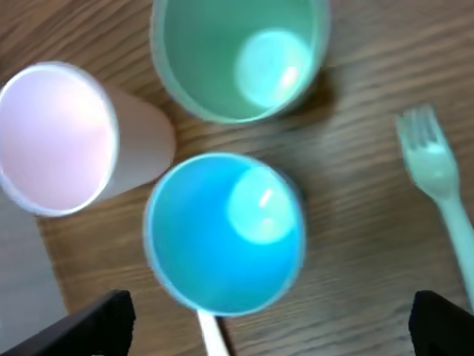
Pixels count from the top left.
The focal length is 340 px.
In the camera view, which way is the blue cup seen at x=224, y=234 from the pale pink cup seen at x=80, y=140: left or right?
right
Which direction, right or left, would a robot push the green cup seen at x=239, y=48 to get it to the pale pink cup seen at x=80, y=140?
left
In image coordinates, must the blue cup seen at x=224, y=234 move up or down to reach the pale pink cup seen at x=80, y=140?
up
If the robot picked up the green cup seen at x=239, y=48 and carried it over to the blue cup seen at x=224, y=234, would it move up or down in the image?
down
